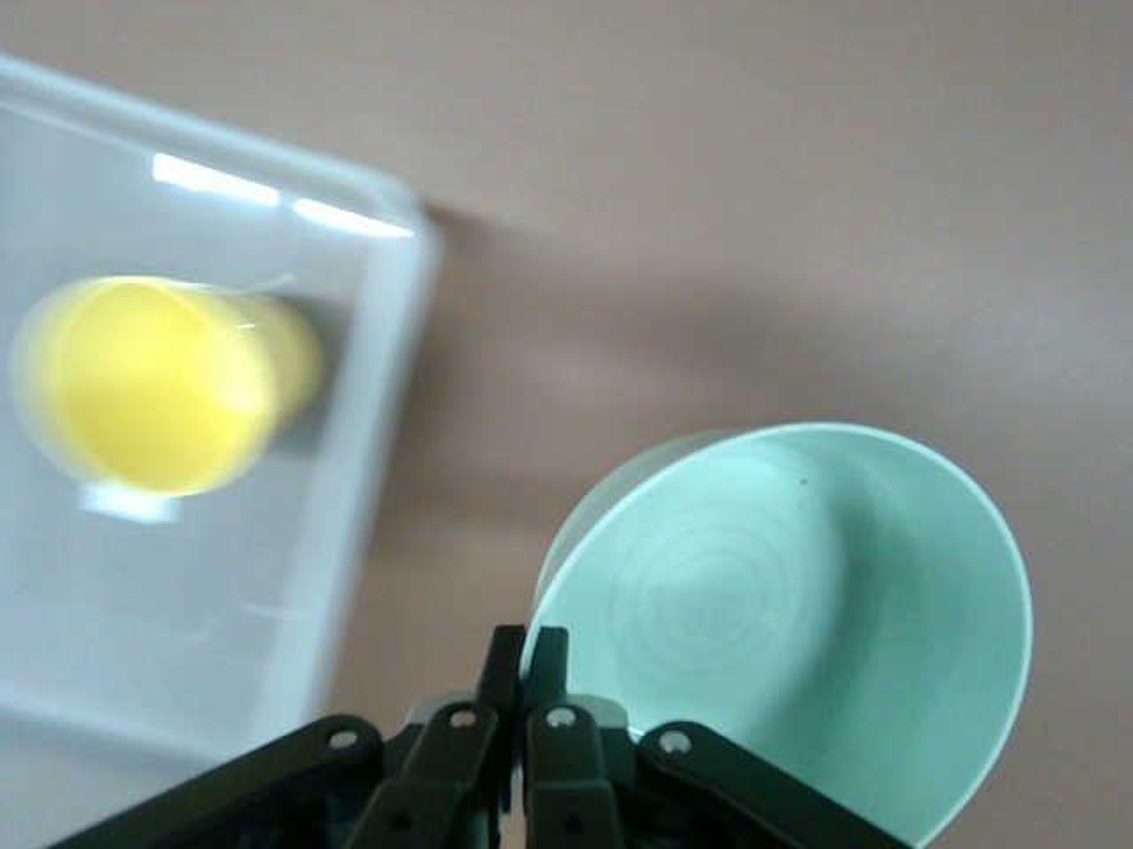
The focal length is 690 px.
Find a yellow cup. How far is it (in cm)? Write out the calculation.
Pixel: (154, 381)
Endpoints: (143, 491), (184, 283)
Span in pixels = sqrt((184 - 143)^2 + (491 - 283)^2) = 212 px
Real span ≈ 7.7 cm
Depth = focal length * real span / span in pixels = 690 * 7.7 / 212 = 25.1 cm
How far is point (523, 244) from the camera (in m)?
0.304
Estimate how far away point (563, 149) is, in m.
0.295
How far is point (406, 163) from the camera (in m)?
0.295
